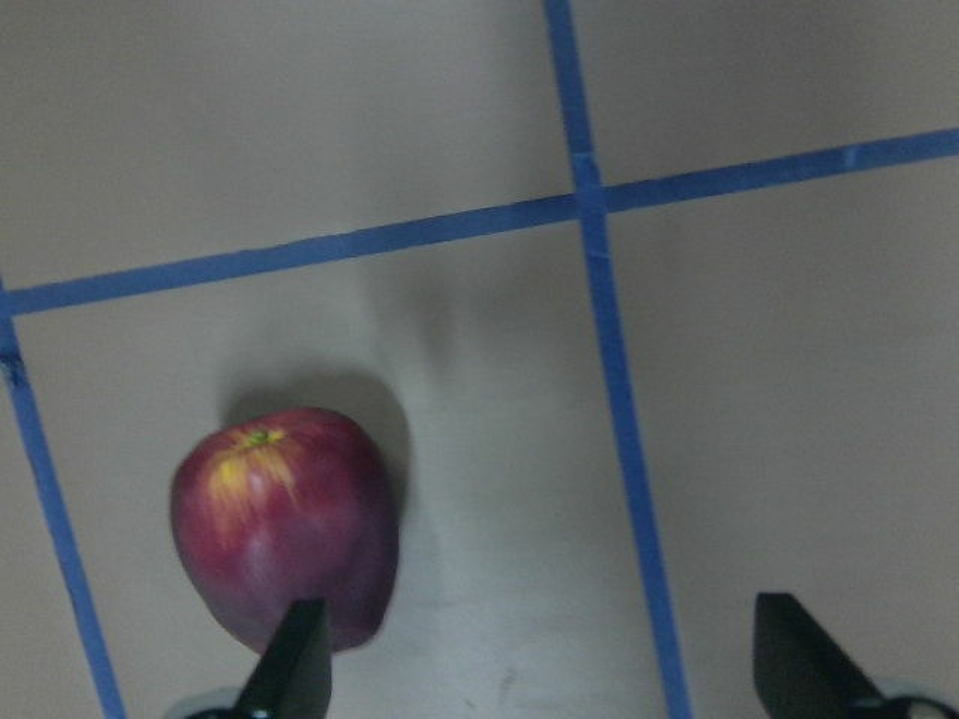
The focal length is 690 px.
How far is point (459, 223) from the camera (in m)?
0.26
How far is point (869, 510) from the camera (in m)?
0.28
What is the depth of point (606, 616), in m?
0.28
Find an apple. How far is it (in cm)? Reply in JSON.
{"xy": [280, 501], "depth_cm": 22.4}
